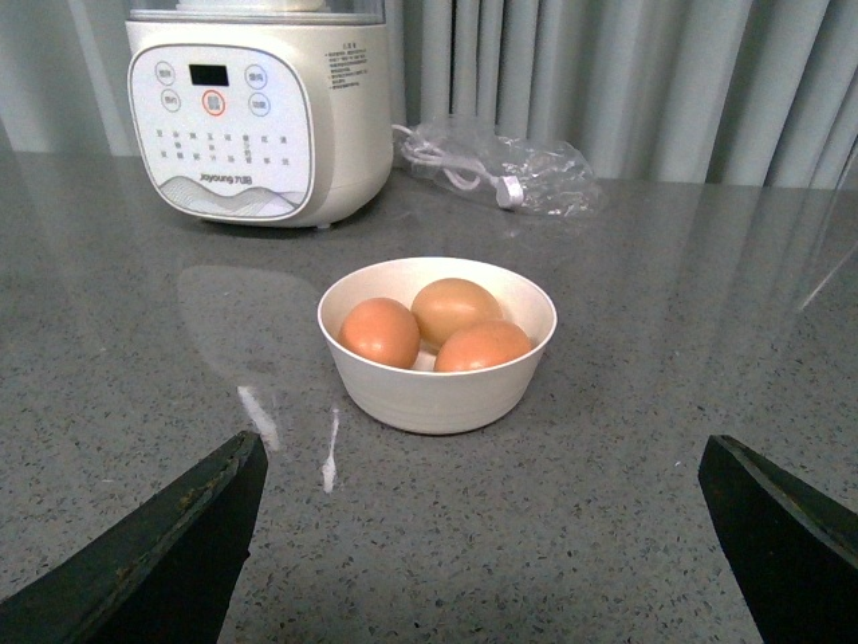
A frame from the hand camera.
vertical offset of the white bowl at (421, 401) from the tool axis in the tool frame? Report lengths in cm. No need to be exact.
down 7
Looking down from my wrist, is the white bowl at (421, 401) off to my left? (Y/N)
Y.
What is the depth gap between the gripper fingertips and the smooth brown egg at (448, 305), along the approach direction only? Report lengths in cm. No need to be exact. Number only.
18
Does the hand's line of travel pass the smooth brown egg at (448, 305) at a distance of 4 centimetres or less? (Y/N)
N.
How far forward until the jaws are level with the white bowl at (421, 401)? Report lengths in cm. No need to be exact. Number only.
11
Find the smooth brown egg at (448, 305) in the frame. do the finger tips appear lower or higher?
Lower.
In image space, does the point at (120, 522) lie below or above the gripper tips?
Below.
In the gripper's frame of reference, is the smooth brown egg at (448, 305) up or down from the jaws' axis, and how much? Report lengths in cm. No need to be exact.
down 6
